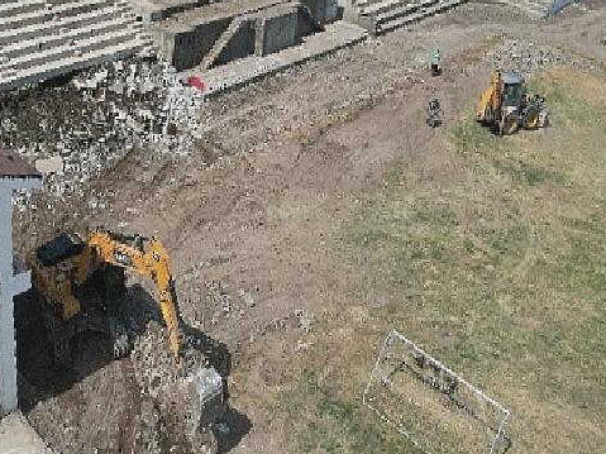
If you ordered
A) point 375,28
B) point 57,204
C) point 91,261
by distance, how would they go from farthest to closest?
point 375,28
point 57,204
point 91,261

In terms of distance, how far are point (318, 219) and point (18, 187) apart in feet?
34.7

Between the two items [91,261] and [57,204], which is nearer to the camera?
[91,261]

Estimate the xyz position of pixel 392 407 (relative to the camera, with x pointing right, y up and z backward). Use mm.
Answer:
(1791, -3613, -18161)

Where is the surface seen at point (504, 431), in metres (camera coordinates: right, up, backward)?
(3.93, -4.01, -17.88)

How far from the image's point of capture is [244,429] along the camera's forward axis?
17.2 meters

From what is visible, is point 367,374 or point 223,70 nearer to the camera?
point 367,374

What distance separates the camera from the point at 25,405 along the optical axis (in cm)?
1676

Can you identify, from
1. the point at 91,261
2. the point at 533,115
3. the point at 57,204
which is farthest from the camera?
the point at 533,115

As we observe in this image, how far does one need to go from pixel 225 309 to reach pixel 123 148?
22.2 feet

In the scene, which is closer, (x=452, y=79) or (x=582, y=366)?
(x=582, y=366)

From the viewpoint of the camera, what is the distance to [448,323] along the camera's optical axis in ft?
67.3

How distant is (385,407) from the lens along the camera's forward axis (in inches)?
713

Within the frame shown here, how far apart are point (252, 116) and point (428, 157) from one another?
17.5 feet

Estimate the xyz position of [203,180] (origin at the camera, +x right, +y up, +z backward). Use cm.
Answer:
(-264, 124, -2384)

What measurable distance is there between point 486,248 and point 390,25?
13.7 metres

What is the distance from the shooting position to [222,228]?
73.1 feet

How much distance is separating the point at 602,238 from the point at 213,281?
1060cm

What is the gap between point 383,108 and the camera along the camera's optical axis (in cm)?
2868

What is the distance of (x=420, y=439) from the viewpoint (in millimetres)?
17586

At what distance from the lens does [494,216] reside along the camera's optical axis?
80.0 feet

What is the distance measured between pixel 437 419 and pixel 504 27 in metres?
22.0

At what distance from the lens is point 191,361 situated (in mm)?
17791
